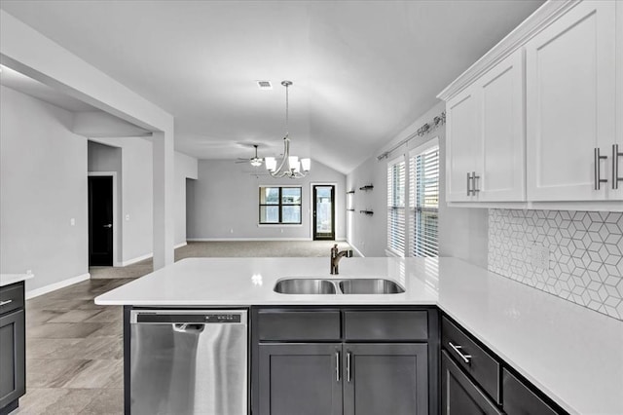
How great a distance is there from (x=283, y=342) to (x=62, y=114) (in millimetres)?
5977

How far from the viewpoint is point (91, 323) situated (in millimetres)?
3932

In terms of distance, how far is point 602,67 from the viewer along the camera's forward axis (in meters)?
1.01

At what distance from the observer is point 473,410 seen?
132 centimetres

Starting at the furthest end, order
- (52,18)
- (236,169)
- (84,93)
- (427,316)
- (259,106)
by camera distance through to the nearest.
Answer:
1. (236,169)
2. (259,106)
3. (84,93)
4. (52,18)
5. (427,316)

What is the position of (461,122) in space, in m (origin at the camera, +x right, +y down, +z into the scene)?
(0.90, -0.51, 2.00)

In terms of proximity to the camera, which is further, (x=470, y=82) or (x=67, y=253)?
(x=67, y=253)

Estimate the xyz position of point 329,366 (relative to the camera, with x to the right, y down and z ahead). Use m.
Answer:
(0.09, 0.82, 1.74)

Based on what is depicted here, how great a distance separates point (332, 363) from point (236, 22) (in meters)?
2.56

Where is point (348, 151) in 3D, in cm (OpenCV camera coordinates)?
(86, -128, 770)

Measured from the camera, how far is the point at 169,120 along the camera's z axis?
216 inches

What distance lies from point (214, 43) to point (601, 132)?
2.93 meters

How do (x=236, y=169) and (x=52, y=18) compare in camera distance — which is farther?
(x=236, y=169)

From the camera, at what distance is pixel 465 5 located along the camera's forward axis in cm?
184

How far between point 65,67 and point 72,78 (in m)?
0.11

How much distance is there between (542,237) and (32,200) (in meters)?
6.28

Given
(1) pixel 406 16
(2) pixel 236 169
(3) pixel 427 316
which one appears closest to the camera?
(3) pixel 427 316

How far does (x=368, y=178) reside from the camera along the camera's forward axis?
7.57m

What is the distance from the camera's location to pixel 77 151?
19.5 feet

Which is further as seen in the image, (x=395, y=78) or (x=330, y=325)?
(x=395, y=78)

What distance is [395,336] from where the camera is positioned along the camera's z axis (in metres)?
1.74

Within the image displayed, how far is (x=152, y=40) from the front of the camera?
116 inches

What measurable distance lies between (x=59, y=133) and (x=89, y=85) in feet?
8.96
